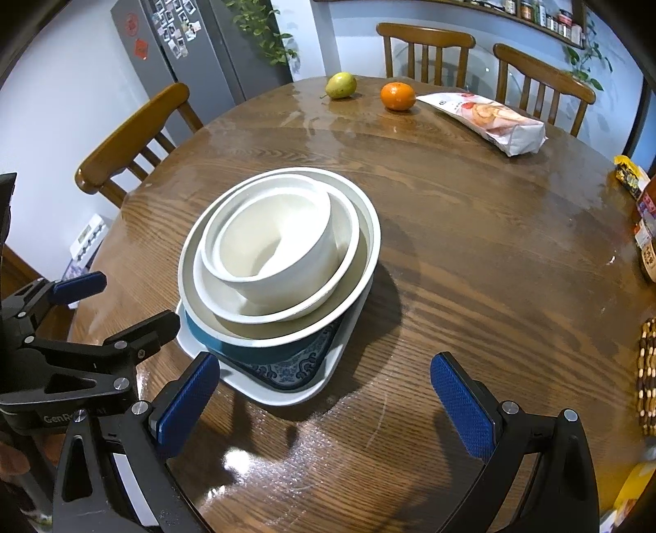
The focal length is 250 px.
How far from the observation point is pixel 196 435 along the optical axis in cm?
16.5

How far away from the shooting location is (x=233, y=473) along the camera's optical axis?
14.7 centimetres

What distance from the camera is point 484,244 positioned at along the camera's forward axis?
0.21 metres

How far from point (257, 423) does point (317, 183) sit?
180 millimetres

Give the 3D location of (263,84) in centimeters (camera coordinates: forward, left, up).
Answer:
(106.0, 34.8, 108.3)

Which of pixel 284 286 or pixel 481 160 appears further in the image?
pixel 481 160

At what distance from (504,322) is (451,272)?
6.6cm

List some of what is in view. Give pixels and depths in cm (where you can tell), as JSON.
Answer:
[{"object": "shallower white bowl", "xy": [348, 242]}, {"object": "wide white round dish", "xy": [370, 234], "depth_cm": 15.4}, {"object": "blue patterned square plate", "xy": [287, 367], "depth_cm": 17.5}, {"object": "beaded trivet", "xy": [648, 373]}, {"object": "white square plate", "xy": [295, 395], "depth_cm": 15.4}, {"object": "small white bowl", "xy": [279, 245], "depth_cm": 18.6}]

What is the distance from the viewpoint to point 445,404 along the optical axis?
0.09 metres

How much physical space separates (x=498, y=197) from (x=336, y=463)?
12.35 inches

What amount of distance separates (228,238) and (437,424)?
19.9cm

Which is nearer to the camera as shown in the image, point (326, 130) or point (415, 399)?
point (415, 399)

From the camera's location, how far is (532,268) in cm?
18.8

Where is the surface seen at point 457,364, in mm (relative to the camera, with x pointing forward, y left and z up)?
(93, -56, -36)

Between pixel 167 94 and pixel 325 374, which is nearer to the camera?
pixel 325 374

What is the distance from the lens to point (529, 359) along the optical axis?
0.15 m

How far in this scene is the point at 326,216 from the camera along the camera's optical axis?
0.461 ft

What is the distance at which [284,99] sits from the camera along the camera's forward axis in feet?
1.55
